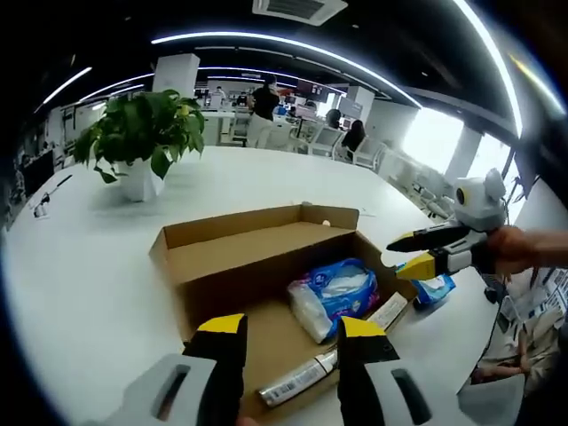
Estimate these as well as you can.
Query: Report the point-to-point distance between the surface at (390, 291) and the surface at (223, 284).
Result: About 25.1 cm
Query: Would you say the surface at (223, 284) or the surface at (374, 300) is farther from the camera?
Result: The surface at (374, 300)
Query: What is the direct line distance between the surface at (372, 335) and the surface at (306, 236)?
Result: About 22.5 cm
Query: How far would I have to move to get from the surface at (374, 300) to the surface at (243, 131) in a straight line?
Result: About 293.0 cm
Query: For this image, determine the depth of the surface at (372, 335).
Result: About 7.5 cm
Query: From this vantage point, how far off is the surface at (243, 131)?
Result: About 252.9 cm
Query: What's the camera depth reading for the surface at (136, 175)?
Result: About 31.8 cm
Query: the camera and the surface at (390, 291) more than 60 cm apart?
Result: No
